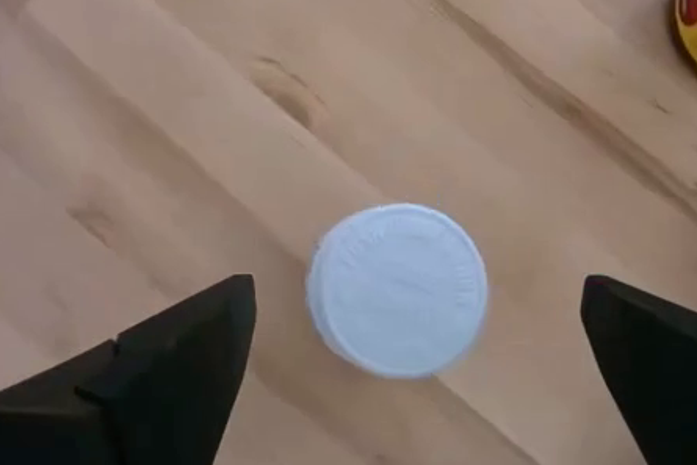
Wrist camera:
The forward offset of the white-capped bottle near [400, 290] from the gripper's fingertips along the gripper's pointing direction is 1.4 centimetres.
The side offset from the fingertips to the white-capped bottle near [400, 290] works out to 0.5 centimetres to the left.
